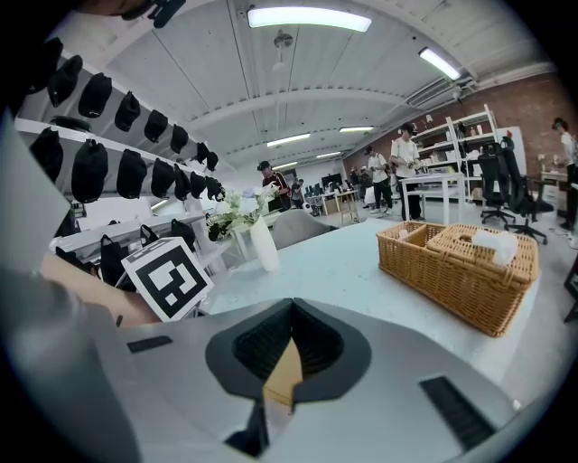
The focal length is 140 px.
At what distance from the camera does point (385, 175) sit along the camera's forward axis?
2486 millimetres

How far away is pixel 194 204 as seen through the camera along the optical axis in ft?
5.461

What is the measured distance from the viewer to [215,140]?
103.96 inches

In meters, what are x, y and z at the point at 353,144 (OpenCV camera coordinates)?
(2.470, -3.524, 4.663)

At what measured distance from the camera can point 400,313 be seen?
175mm

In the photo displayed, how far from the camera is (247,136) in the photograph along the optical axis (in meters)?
2.961

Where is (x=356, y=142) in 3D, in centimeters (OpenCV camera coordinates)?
(257.8, -359.5, 461.3)

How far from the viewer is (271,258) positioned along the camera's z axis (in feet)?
1.512

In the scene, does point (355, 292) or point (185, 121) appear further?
point (185, 121)

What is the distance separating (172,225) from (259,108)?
98.11 inches

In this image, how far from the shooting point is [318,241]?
608 mm

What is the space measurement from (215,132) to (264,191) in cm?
320.0

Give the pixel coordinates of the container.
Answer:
[286, 375]

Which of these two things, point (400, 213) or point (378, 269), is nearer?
point (378, 269)

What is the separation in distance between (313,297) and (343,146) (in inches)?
234.34

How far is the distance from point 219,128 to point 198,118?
0.598m

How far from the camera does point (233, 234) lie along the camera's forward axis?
5.555ft

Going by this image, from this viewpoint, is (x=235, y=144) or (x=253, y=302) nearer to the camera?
(x=253, y=302)
